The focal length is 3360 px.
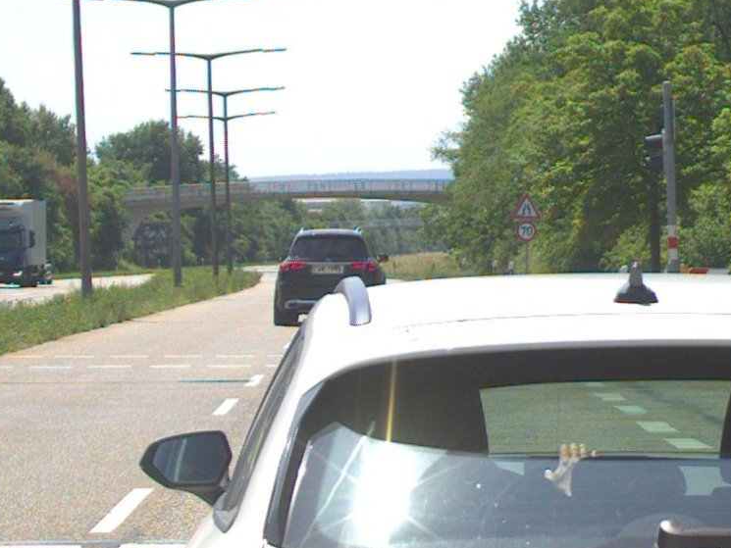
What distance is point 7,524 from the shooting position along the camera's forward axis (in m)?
17.9

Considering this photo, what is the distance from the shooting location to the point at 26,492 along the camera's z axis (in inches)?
786

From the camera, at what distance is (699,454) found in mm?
5094

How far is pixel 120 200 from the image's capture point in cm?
7073

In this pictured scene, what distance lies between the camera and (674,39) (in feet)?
240
